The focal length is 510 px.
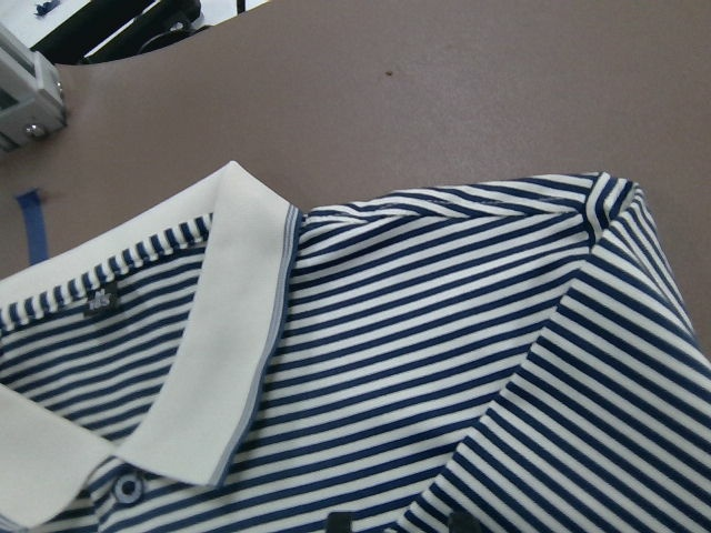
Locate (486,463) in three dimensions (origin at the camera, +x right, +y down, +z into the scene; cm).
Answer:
(4.2, 6.5, 16.9)

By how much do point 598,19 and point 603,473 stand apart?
19.2 cm

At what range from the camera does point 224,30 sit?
10.70 inches

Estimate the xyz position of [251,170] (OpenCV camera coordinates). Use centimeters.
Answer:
(-4.9, -4.4, 23.8)

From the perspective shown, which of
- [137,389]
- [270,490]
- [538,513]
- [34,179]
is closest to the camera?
[538,513]

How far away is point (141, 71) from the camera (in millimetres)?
270

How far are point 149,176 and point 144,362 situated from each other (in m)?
0.091

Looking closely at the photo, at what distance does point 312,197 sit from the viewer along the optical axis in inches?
8.92

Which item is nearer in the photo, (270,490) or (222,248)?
(270,490)

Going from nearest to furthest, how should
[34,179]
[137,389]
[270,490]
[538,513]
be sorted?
[538,513], [270,490], [137,389], [34,179]

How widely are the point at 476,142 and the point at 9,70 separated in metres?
0.209

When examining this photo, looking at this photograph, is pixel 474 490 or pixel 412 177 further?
pixel 412 177

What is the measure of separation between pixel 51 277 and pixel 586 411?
0.224 meters

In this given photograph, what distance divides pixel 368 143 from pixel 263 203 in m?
0.055

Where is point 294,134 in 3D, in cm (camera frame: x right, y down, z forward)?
(-2.9, -6.1, 23.9)

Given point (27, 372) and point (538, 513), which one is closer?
point (538, 513)

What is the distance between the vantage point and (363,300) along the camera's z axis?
0.201 m

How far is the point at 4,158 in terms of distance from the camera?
0.875 feet

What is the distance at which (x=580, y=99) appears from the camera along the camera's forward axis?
0.217 m

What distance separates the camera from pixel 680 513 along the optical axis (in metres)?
0.152

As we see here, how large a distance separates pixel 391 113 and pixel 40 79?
17.0 cm

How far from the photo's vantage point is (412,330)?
19.3 centimetres

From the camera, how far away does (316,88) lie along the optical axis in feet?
0.809
